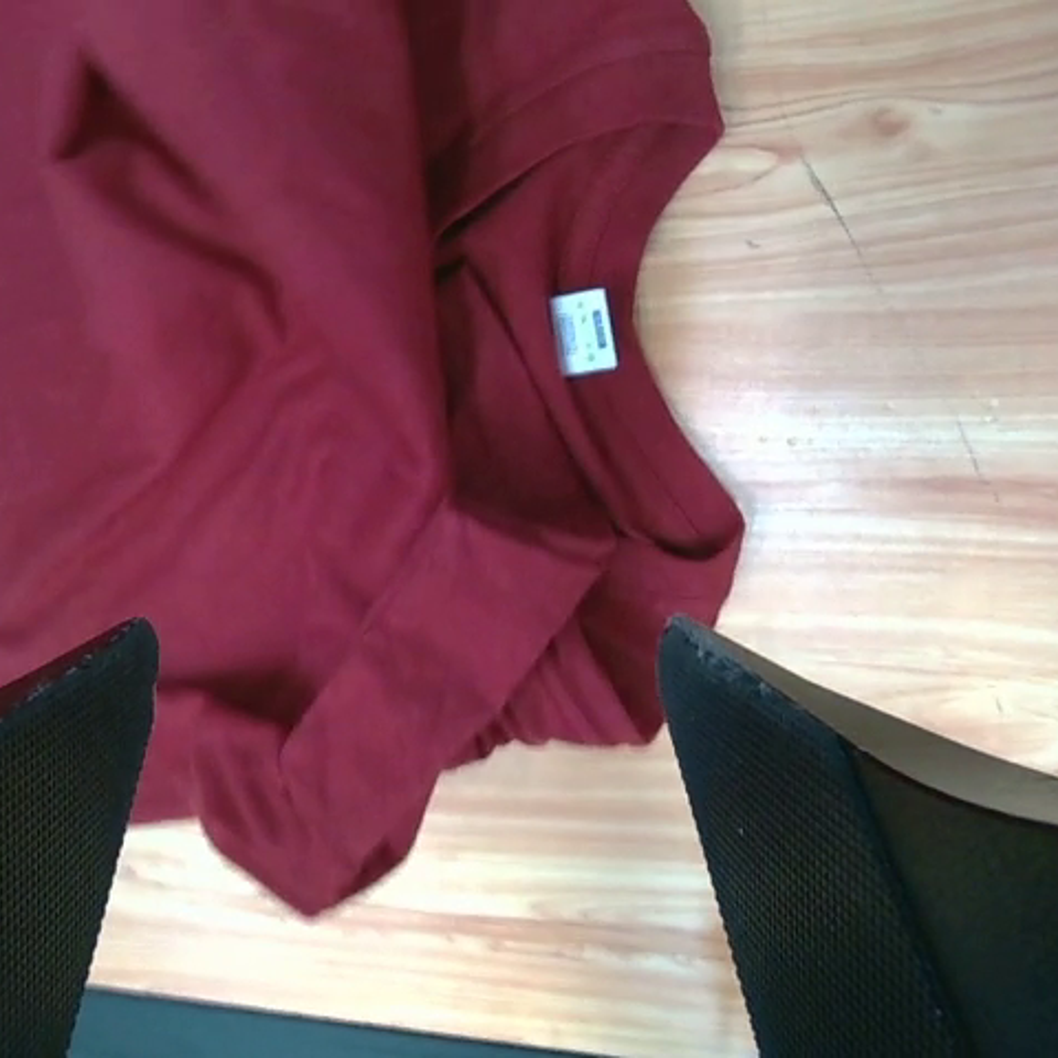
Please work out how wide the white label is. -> Around 0.7 inches.
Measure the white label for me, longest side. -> Around 1.0 inches.
